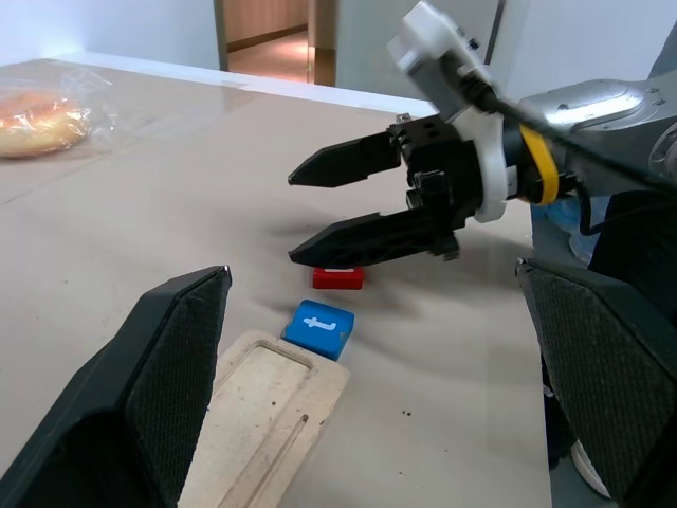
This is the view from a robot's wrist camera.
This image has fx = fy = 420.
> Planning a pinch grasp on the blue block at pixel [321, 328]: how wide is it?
30 millimeters
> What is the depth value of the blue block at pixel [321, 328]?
211 millimeters
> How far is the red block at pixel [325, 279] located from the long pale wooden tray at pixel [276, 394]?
77 millimeters
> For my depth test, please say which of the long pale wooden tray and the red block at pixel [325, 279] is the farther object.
the red block
